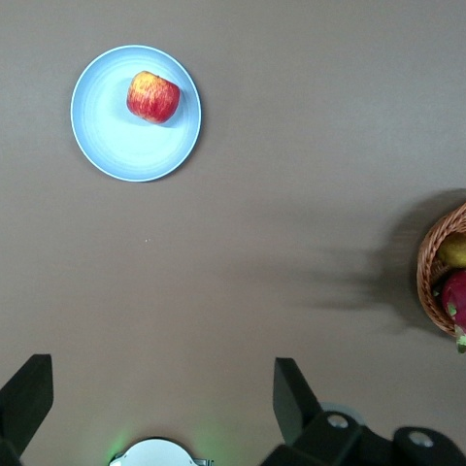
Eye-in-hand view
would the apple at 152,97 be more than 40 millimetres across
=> yes
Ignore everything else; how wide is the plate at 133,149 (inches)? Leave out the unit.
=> 7.8
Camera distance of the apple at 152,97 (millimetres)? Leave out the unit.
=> 518
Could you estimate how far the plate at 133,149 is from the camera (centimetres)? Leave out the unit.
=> 59.7
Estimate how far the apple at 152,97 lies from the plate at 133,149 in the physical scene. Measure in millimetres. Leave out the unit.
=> 103
